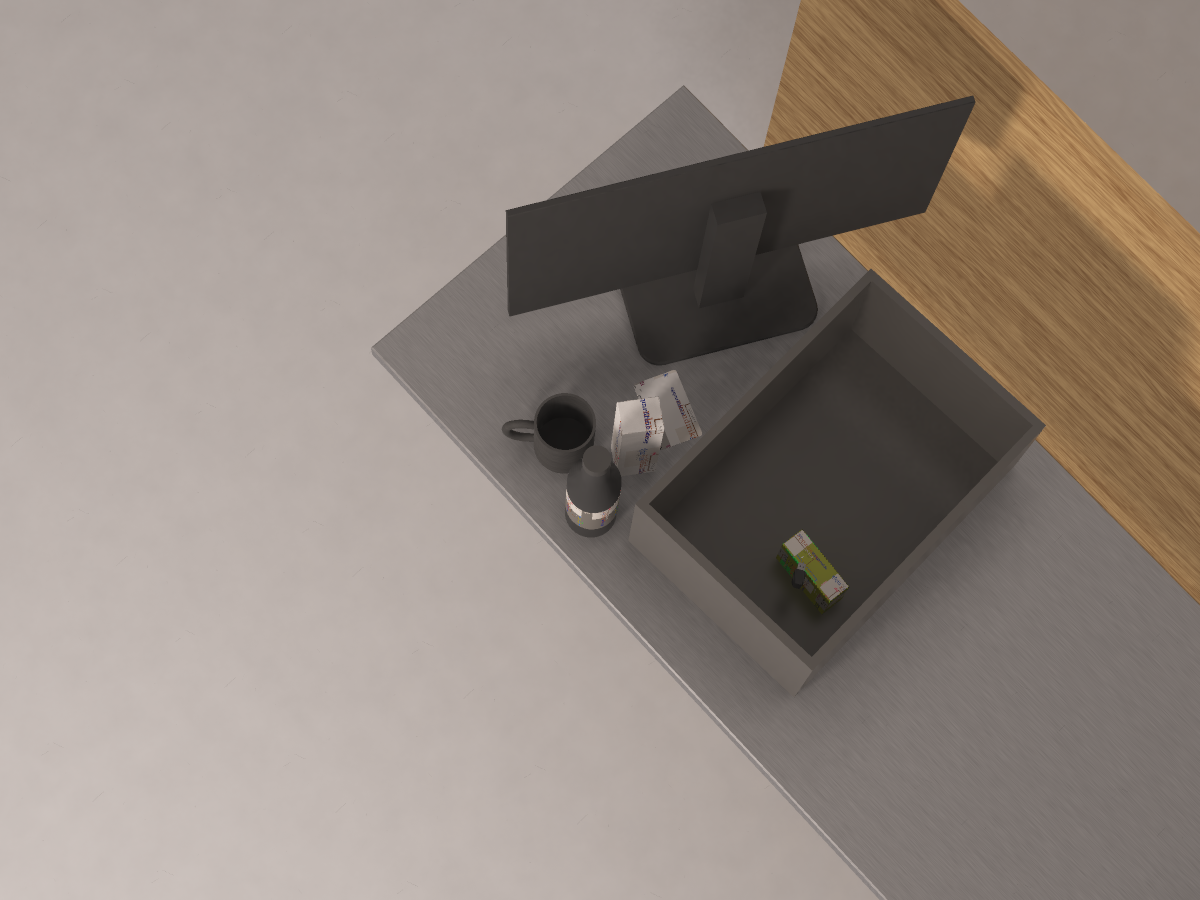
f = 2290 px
[INFO] nearer to lens (the monitor near (718, 229) / point (166, 560)): The monitor near (718, 229)
[INFO] the bottle near (593, 493) range from camera: 2.5 m
[INFO] the mug near (558, 431) depth: 2.7 m
[INFO] deeper object, point (528, 793) vs the card near (672, 408): Point (528, 793)
[INFO] range the monitor near (718, 229) to the bottle near (593, 493): 0.3 m
[INFO] closer: point (1019, 290) or point (452, 6): Point (1019, 290)
[INFO] point (649, 334)/point (691, 710) farther from lens: Point (691, 710)
[INFO] depth reading for point (632, 797): 3.2 m
